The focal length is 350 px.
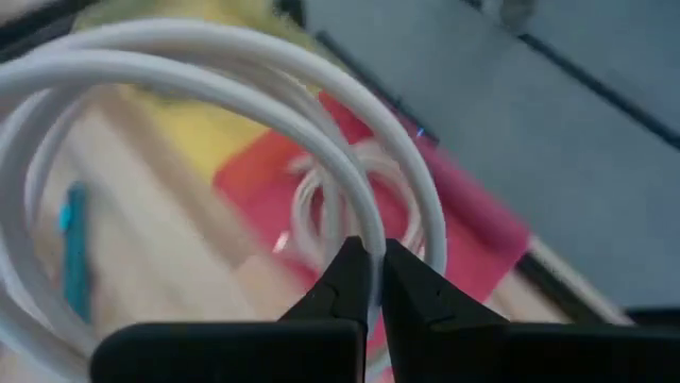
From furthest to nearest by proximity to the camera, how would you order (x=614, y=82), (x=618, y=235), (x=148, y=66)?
(x=614, y=82) > (x=618, y=235) > (x=148, y=66)

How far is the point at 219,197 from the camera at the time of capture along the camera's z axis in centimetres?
38.5

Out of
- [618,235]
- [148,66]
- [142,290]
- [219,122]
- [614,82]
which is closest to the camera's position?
[148,66]

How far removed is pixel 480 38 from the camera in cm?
168.1

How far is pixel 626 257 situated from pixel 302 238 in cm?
148.5

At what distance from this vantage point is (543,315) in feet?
1.178

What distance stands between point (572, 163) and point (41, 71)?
5.602 ft

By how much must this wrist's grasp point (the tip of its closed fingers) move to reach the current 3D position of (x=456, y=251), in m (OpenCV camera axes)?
(0.112, 0.043, 0.265)

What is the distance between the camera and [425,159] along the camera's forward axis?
365 millimetres

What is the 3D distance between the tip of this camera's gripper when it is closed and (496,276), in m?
0.256

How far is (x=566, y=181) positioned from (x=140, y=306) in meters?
1.549

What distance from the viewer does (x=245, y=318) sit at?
1.117ft

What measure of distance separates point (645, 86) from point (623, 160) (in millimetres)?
454

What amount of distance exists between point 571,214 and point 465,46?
0.893 meters

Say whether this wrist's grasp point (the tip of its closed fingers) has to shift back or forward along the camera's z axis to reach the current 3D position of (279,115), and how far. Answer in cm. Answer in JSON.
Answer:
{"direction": "back", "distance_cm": 2.6}

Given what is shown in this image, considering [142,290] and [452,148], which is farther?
[452,148]

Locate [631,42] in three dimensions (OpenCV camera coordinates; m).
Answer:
(1.438, -0.754, 1.723)

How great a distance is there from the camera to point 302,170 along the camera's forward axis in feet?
1.272

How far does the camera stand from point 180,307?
34.0 centimetres

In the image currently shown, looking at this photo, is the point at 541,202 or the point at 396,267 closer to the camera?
the point at 396,267

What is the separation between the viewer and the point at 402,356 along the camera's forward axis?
0.075 meters

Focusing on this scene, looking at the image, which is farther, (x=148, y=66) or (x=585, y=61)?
(x=585, y=61)

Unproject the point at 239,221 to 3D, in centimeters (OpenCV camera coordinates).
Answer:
(-11.0, 3.0, 37.6)

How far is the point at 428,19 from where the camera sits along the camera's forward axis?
5.610 ft

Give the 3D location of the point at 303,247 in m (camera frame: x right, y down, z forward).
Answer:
(-0.036, 0.049, 0.324)

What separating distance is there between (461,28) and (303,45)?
157.3 centimetres

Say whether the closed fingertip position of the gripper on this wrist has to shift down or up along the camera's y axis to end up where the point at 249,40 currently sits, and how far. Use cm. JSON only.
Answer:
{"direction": "up", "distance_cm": 5.6}
